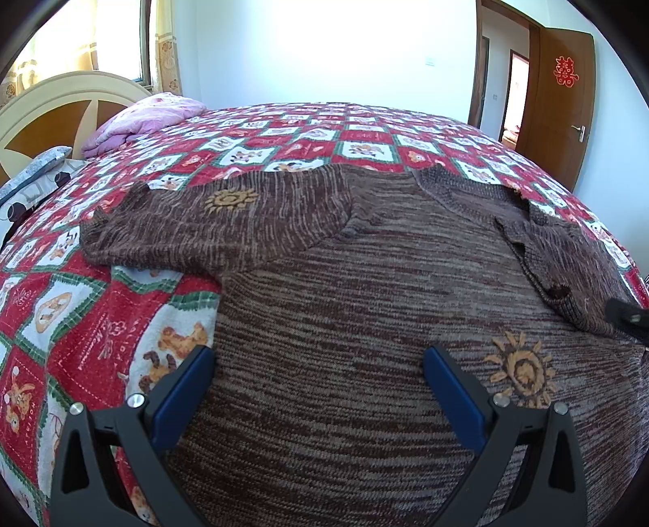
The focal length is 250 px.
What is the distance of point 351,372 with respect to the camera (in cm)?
10.1

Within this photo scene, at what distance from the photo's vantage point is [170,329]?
0.117 m

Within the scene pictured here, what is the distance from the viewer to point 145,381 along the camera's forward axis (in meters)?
0.089

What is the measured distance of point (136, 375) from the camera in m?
0.090

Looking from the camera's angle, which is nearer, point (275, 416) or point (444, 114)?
point (275, 416)

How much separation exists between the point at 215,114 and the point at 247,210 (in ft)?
3.592

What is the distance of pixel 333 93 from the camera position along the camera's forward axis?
5.651 feet

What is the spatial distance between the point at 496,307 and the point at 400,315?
69 millimetres

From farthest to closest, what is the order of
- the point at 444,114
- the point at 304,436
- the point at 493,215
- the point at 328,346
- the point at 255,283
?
the point at 444,114 → the point at 493,215 → the point at 255,283 → the point at 328,346 → the point at 304,436

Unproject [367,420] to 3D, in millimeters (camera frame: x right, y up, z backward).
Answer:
(18, -63, -85)

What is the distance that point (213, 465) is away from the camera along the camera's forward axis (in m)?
0.065

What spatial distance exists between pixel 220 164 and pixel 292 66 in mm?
1919

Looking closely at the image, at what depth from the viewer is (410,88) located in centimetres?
163.3

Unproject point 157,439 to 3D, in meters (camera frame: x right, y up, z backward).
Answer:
(-0.049, -0.052, -0.047)

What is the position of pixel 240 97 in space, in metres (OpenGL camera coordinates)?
(-0.703, 1.442, -1.717)

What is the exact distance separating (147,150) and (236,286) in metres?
0.665

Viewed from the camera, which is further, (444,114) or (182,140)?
(444,114)

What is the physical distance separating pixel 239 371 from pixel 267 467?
0.045 meters

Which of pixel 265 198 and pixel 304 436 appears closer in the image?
pixel 304 436

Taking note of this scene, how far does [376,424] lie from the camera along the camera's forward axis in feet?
0.274

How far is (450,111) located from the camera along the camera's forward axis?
1.703 m

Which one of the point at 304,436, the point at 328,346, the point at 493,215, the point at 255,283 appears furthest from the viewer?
the point at 493,215

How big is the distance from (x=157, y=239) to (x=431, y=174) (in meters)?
0.301
